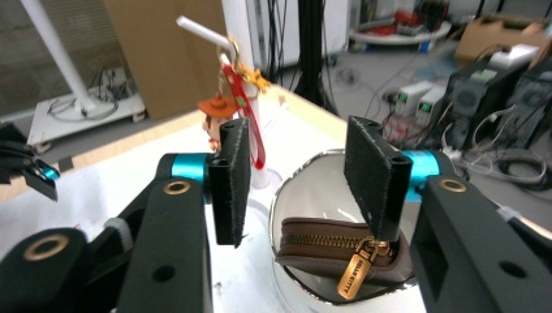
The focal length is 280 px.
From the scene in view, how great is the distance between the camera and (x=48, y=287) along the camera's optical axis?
0.048 meters

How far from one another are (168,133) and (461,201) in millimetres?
512

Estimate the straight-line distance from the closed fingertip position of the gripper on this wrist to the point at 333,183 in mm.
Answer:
160

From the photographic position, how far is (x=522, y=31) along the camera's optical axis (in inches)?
68.20

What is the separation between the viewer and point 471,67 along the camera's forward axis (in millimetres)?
1268

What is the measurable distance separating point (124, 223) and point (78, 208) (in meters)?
0.376

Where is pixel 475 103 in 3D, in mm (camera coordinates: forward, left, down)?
(1197, -853, -223)

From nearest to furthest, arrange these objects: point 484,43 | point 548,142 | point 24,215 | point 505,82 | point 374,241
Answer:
point 374,241, point 24,215, point 505,82, point 548,142, point 484,43

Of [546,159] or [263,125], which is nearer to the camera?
[263,125]

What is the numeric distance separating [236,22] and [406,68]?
236.4cm

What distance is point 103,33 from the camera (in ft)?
6.137

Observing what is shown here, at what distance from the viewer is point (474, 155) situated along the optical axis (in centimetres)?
129.0

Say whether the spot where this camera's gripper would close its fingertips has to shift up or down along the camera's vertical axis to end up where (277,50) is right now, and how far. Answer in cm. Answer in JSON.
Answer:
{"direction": "up", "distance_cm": 44.9}

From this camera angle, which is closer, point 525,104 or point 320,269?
point 320,269

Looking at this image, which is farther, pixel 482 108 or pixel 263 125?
pixel 482 108

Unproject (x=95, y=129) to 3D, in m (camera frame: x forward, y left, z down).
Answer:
(1.758, 1.124, -0.164)

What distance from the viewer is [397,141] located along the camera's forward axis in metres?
1.504

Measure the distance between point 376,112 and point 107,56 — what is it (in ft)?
6.100

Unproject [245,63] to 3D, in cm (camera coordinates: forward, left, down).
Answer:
(25.6, 2.7, -8.4)

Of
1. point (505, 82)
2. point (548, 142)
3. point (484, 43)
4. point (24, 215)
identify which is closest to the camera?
point (24, 215)

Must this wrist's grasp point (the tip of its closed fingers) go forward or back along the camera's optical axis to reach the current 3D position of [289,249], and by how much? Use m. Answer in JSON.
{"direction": "forward", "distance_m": 0.050}

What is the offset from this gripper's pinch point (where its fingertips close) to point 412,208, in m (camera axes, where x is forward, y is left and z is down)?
(0.087, -0.088, 0.030)

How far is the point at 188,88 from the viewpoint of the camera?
6.022 ft

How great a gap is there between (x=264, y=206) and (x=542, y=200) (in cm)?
128.4

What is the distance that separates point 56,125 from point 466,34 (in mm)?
2738

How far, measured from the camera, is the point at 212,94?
193.4cm

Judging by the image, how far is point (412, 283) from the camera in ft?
0.540
